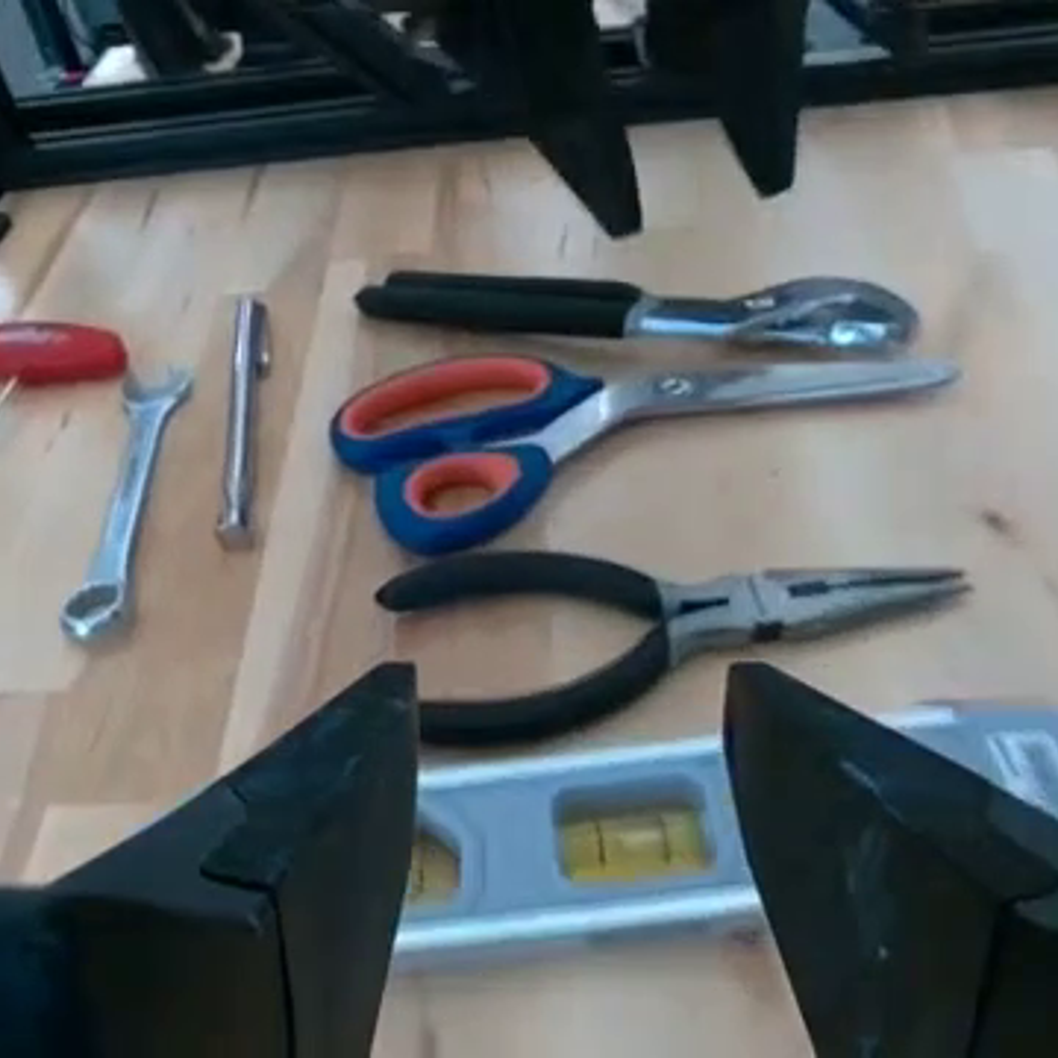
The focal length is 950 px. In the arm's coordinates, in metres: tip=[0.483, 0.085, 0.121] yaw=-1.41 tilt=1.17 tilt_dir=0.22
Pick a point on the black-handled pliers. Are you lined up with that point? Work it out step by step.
Black-handled pliers: pixel (780, 603)
Spot straight below the gripper: (628, 1042)
Error right in the image ≈ 0.051 m
Error up in the image ≈ 0.099 m
Image right, in the arm's axes = (cos(yaw), sin(yaw)) = (cos(-1.41), sin(-1.41)) = (0.160, -0.987)
Image up, in the arm's axes = (-sin(yaw), cos(yaw)) = (0.987, 0.160)
Move = error right × image right + error up × image up = 0.051 × (0.160, -0.987) + 0.099 × (0.987, 0.160) = (0.106, -0.034) m
New position = tip + move = (0.483, 0.085) + (0.106, -0.034) = (0.589, 0.051) m
Length of the move = √(0.106² + (-0.034)²) = 0.111 m
Lined up (within 0.02 m)? 0.111 ≥ 0.02, so no
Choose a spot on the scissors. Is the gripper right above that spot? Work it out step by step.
Scissors: pixel (492, 451)
Spot straight below the gripper: (628, 1042)
Error right in the image ≈ -0.024 m
Error up in the image ≈ 0.164 m
Image right, in the arm's axes = (cos(yaw), sin(yaw)) = (cos(-1.41), sin(-1.41)) = (0.160, -0.987)
Image up, in the arm's axes = (-sin(yaw), cos(yaw)) = (0.987, 0.160)
Move = error right × image right + error up × image up = -0.024 × (0.160, -0.987) + 0.164 × (0.987, 0.160) = (0.158, 0.050) m
New position = tip + move = (0.483, 0.085) + (0.158, 0.050) = (0.641, 0.135) m
Length of the move = √(0.158² + 0.050²) = 0.166 m
Lined up (within 0.02 m)? 0.166 ≥ 0.02, so no
